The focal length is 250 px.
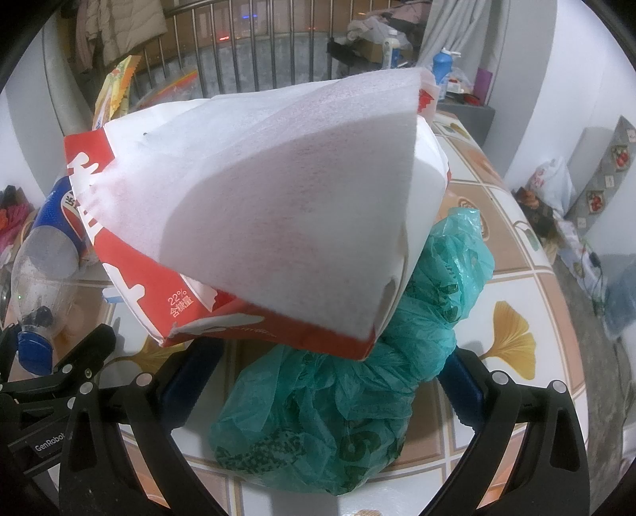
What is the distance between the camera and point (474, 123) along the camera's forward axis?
767 millimetres

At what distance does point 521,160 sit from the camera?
81.8 cm

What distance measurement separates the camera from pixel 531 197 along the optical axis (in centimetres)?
84.2

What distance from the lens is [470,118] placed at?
2.407 ft

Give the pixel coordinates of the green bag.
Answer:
(342, 401)

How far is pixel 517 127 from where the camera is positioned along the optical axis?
2.347 ft

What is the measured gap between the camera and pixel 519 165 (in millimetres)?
846
